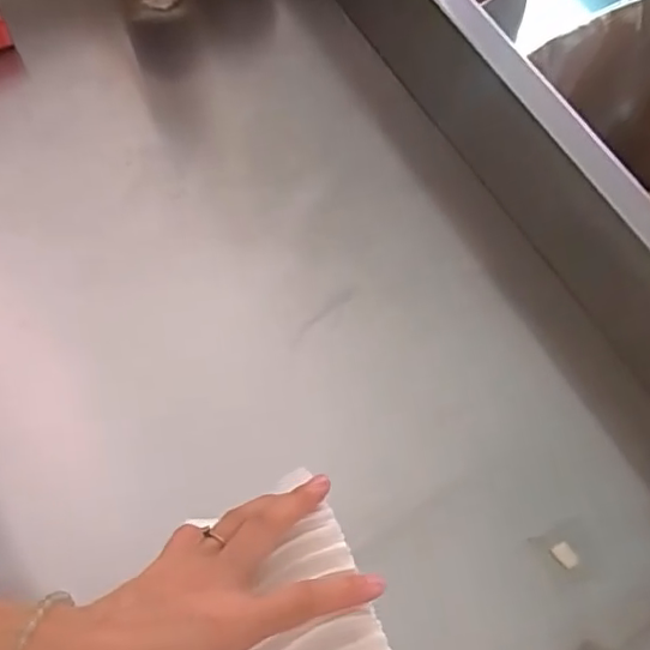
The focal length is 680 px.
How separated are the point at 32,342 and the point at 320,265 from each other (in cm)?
24.9

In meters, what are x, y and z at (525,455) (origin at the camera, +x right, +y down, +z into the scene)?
(0.155, 0.103, 0.517)

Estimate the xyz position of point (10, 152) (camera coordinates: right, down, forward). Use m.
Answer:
(-0.291, -0.155, 0.660)

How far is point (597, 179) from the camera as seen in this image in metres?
0.545

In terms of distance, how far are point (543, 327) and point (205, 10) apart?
482 mm

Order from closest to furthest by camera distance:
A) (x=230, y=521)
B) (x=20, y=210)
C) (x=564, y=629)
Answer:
1. (x=230, y=521)
2. (x=564, y=629)
3. (x=20, y=210)

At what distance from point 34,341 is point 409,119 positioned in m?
0.395

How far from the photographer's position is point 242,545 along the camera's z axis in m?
0.362

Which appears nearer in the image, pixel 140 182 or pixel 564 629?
pixel 564 629

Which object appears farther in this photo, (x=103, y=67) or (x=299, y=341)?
(x=103, y=67)

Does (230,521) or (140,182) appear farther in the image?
(140,182)

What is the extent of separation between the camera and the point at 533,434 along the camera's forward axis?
0.524m

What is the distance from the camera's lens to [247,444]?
55.3 cm

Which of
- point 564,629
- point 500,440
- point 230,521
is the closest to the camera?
point 230,521

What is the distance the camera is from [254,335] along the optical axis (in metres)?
0.572

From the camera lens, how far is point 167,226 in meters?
0.624

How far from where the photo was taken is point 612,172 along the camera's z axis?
1.752ft

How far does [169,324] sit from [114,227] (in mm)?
113

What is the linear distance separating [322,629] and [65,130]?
1.756 ft

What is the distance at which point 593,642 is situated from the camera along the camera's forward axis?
448mm

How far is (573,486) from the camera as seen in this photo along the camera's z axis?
507 millimetres

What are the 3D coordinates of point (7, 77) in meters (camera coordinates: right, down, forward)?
(-0.314, -0.240, 0.714)

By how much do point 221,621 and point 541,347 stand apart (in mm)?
351
